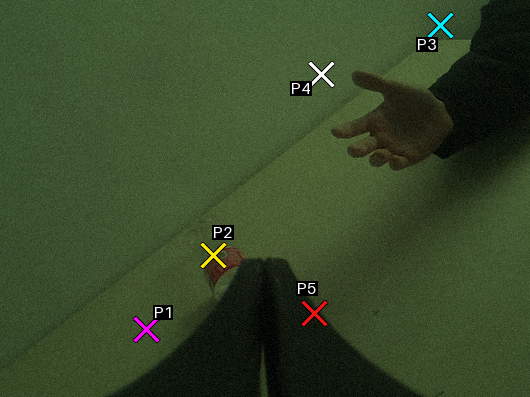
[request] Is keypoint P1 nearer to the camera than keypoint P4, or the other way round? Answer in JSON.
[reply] {"value": "keypoint P1"}
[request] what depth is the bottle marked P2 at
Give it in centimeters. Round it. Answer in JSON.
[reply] {"value_cm": 55}
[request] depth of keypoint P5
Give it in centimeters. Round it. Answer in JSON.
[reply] {"value_cm": 9}
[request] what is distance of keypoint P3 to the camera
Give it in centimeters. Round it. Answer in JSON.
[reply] {"value_cm": 103}
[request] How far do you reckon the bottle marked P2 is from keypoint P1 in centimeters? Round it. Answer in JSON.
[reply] {"value_cm": 15}
